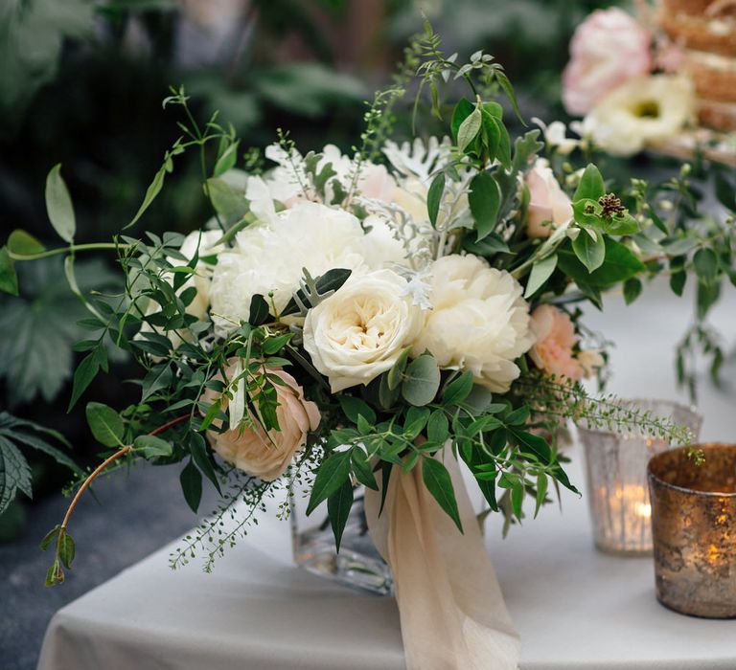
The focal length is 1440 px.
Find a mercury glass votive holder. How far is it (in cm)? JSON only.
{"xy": [626, 478], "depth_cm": 93.2}
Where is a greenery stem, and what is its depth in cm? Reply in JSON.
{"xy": [107, 463], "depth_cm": 78.9}
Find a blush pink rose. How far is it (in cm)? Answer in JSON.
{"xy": [274, 443], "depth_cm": 78.3}
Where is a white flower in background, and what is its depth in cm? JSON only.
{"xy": [288, 257], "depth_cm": 81.1}
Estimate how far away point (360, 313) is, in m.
0.795
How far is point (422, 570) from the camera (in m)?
0.850
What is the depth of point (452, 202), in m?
0.835
